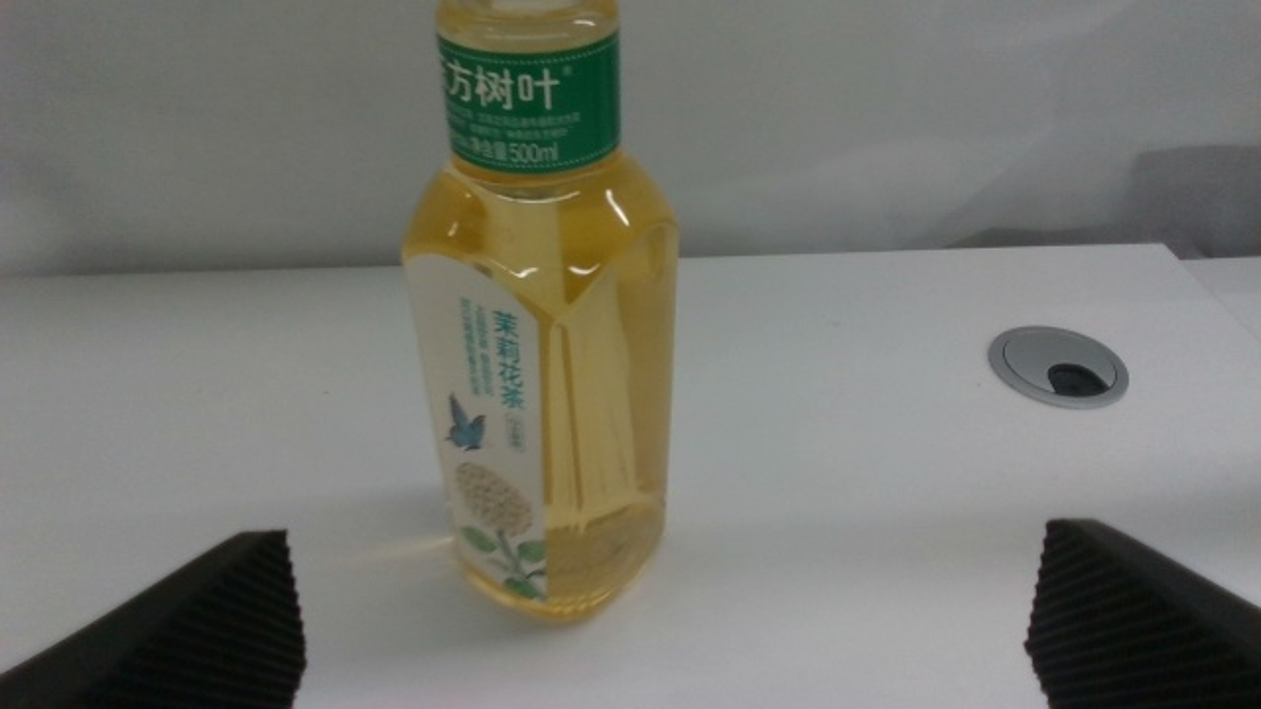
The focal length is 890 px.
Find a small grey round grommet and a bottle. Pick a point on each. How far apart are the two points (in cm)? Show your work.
Small grey round grommet: at (1059, 369), depth ≈ 37.4 cm
Bottle: at (542, 355), depth ≈ 20.7 cm
Difference in the image plane ≈ 20.2 cm
Depth difference = 37.4 - 20.7 = 16.7 cm
Total distance = √(difference in the image plane² + depth difference²) = √(20.2² + 16.7²) = 26.2 cm
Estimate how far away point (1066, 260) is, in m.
0.449
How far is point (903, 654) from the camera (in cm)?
26.7
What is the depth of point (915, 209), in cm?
48.5
